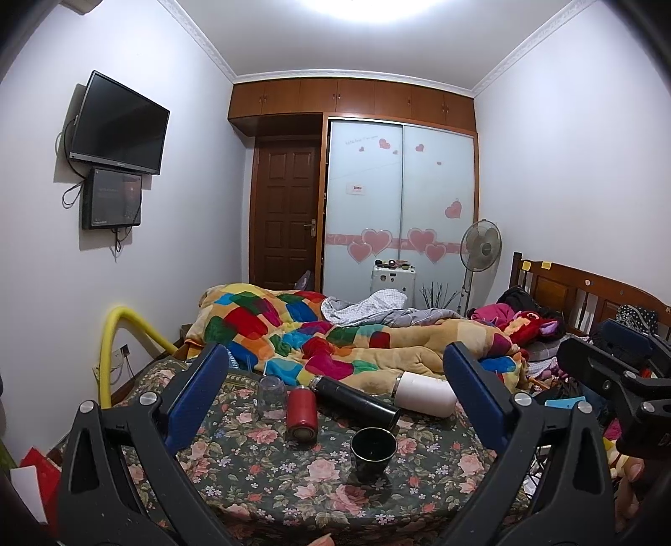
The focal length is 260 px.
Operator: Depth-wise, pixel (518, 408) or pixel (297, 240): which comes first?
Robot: pixel (518, 408)
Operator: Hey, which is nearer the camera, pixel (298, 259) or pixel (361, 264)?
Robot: pixel (361, 264)
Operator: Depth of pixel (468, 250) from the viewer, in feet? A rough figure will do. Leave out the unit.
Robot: 6
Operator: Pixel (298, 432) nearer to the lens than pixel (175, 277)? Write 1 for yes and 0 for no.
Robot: 1
